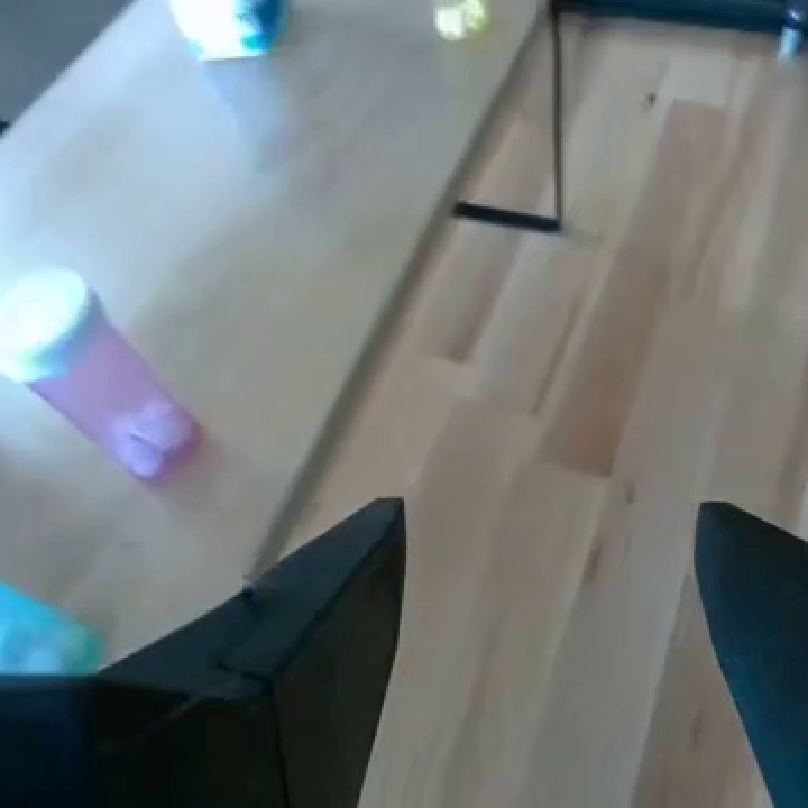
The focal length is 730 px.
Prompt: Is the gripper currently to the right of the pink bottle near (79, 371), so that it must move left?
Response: yes

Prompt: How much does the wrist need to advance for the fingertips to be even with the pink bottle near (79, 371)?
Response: ~65 millimeters

